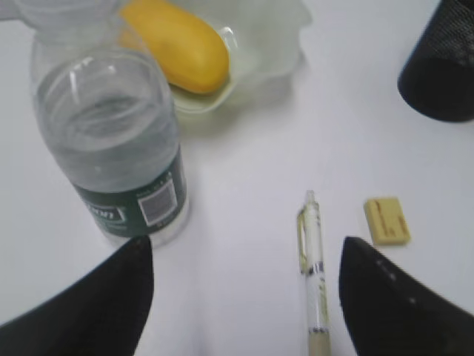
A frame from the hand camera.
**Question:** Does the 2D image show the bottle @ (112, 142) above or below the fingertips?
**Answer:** above

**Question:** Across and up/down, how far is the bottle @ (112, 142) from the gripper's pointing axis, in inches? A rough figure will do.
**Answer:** left 2 in, then up 1 in

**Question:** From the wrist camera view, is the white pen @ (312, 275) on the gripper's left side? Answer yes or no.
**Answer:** no

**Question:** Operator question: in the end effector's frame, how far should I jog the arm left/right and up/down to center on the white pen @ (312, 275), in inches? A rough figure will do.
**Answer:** right 2 in, then down 3 in

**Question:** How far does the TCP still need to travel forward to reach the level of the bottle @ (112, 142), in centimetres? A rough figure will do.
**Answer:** 4 cm

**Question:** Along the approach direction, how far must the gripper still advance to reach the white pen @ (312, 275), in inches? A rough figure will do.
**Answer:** 3 in

